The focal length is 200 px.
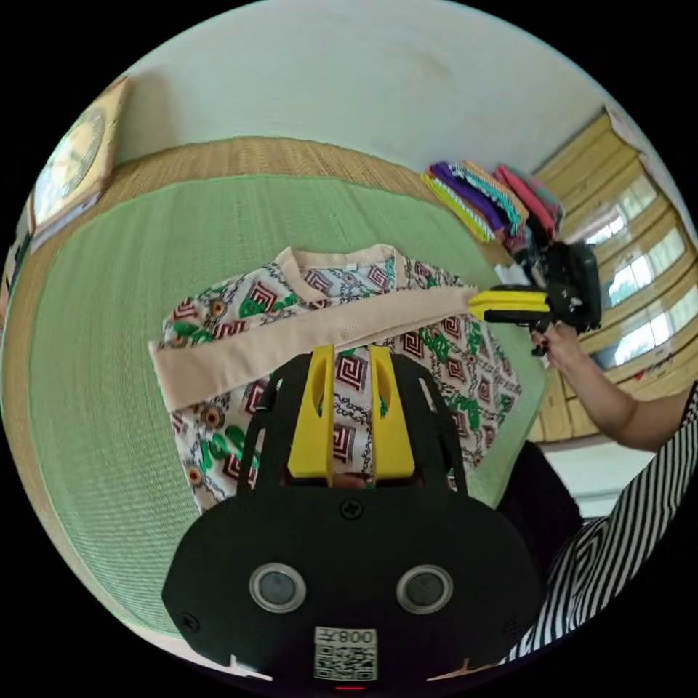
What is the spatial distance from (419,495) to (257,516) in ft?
0.153

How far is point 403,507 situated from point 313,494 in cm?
2.6

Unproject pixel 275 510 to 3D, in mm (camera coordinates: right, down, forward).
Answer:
(-22, 43, 45)

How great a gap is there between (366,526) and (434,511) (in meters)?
0.019

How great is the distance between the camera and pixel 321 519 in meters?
0.044

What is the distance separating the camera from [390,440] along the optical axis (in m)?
0.071

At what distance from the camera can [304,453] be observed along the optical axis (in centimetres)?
6.6

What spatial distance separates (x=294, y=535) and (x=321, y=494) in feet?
0.047

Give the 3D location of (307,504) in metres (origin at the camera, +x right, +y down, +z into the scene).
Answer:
(-0.013, 0.042, 0.048)

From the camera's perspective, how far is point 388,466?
6.3 centimetres

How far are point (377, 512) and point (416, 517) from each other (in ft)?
0.035

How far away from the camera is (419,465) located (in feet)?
0.207

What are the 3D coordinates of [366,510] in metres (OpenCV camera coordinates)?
(0.004, 0.042, 0.046)

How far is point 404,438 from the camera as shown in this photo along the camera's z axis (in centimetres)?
7.2

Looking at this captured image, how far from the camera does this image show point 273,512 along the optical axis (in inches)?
1.75

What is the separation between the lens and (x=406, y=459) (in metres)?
0.065

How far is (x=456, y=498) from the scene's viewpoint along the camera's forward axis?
4.7 centimetres
